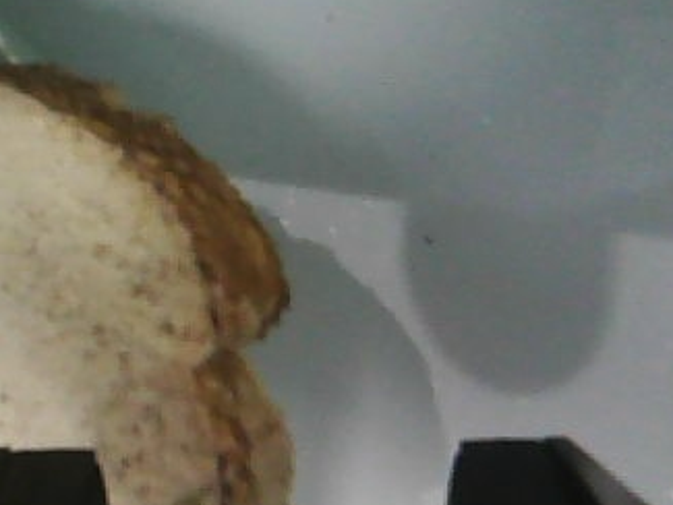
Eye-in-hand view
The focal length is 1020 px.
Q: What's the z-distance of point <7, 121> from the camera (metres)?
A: about 0.135 metres
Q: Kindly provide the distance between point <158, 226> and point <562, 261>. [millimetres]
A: about 54 millimetres
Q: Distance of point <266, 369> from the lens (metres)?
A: about 0.161 metres
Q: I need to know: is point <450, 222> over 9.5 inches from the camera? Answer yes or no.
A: no
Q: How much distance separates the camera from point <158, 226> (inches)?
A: about 4.8 inches
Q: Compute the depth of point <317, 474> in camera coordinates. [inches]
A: about 6.2 inches
